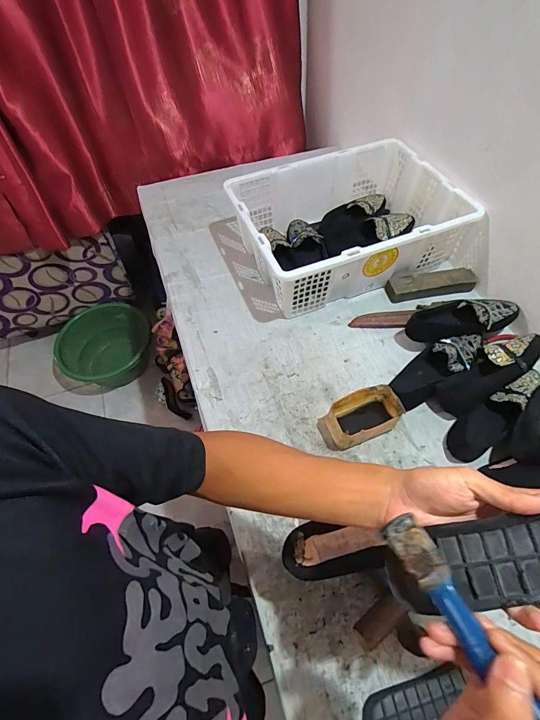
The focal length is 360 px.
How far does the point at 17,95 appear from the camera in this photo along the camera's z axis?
1.15 metres

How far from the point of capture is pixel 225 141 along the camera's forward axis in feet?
4.25

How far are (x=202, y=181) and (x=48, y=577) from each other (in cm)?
116.4

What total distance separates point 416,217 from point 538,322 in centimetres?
40.1

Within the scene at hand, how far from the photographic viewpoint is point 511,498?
0.27 meters

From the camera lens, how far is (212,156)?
132.4 centimetres

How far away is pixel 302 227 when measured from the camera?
3.041 ft

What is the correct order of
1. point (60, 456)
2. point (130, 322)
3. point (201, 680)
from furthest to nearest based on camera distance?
1. point (130, 322)
2. point (201, 680)
3. point (60, 456)

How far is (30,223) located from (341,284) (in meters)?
1.14

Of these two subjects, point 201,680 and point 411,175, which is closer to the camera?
point 201,680

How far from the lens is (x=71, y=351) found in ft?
5.73

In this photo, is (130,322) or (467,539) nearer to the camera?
(467,539)

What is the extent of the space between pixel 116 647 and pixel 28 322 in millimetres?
1741

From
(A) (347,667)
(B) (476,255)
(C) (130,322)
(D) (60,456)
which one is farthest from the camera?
(C) (130,322)

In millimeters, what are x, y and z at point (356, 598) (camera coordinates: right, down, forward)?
(127, 352, 534)

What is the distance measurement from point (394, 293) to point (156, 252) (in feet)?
2.03

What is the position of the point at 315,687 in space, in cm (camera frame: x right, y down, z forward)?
(6.0, 43.3, 47.8)

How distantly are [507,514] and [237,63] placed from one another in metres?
1.44

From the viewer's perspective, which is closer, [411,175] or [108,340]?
[411,175]

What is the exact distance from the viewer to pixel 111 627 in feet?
0.77

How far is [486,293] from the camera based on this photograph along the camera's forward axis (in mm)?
841

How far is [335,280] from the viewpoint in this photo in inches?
30.88

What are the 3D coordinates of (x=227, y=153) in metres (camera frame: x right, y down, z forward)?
(-0.155, -0.761, 1.334)
